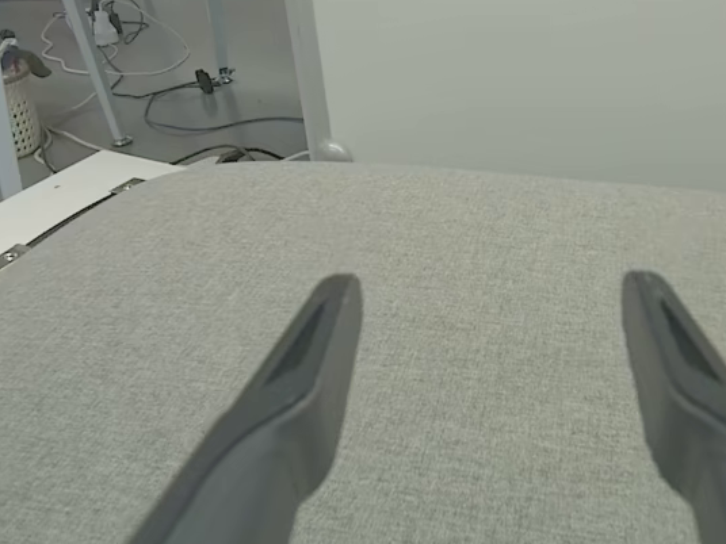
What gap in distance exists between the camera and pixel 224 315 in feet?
0.962

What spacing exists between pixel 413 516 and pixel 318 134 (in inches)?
21.64

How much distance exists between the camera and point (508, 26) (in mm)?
549

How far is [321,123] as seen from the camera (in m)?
0.690

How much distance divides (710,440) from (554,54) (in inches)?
21.03

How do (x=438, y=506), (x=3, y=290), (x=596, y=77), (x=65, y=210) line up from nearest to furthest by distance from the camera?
(x=438, y=506) < (x=3, y=290) < (x=596, y=77) < (x=65, y=210)

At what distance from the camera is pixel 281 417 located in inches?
3.08

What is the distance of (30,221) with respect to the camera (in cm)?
76.5

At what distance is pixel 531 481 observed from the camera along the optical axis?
7.95 inches

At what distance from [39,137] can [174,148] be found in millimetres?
267

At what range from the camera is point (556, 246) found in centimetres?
30.3

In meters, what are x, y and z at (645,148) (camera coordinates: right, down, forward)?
(0.253, -0.112, 0.561)

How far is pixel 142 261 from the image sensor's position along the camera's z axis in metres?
0.344

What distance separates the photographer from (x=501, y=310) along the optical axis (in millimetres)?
268

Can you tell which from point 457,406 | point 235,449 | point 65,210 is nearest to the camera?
point 235,449

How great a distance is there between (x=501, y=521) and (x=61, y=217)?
2.283ft

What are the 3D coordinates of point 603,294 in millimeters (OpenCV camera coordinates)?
(101, 10, 268)

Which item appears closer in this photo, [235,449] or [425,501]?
[235,449]

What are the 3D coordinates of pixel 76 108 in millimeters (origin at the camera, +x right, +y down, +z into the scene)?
(-603, -349, 1484)

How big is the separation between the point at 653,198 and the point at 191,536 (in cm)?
33.0

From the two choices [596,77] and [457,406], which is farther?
[596,77]

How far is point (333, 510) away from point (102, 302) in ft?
0.548

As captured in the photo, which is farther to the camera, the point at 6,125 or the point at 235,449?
the point at 6,125
